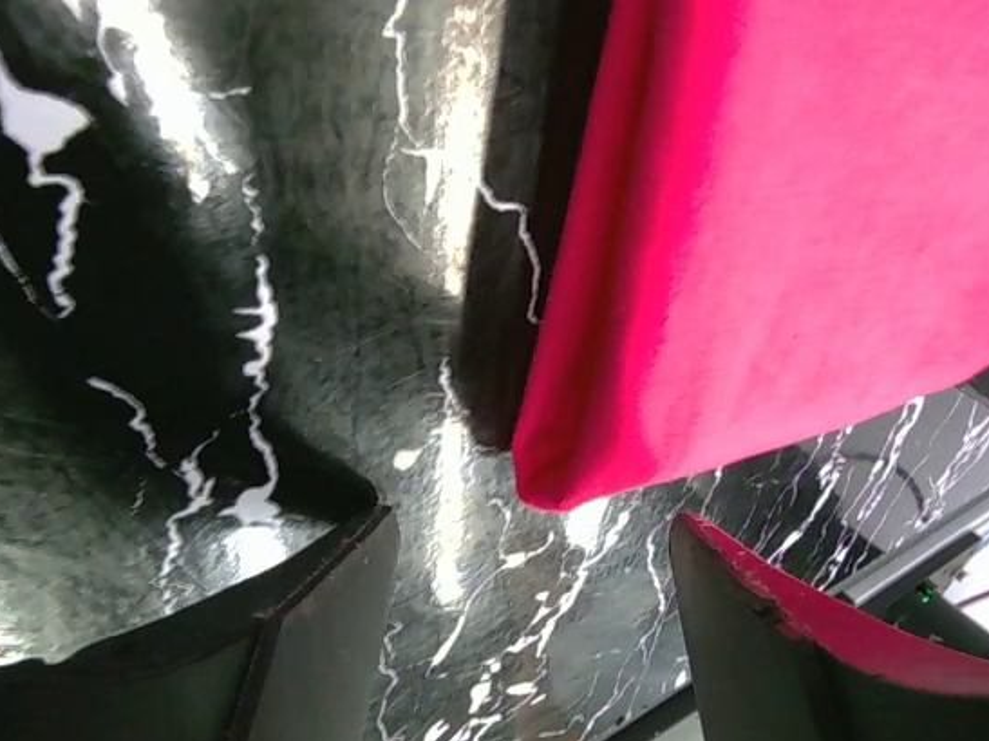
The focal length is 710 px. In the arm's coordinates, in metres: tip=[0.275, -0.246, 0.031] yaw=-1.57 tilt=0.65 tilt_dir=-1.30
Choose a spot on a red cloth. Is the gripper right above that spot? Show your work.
Red cloth: at (838, 199)
Going straight down, the gripper lands at: (478, 475)
Error right in the image ≈ 0.076 m
Error up in the image ≈ 0.056 m
Image right, in the arm's axes = (cos(yaw), sin(yaw)) = (cos(-1.57), sin(-1.57)) = (0.001, -1.000)
Image up, in the arm's axes = (-sin(yaw), cos(yaw)) = (1.000, 0.001)
Move = error right * image right + error up * image up = 0.076 * (0.001, -1.000) + 0.056 * (1.000, 0.001) = (0.056, -0.076) m
Goal = tip + move = (0.275, -0.246) + (0.056, -0.076) = (0.331, -0.322) m
Length of the move = sqrt(0.056^2 + (-0.076)^2) = 0.094 m
Lined up (within 0.02 m)? 0.094 >= 0.02, so no
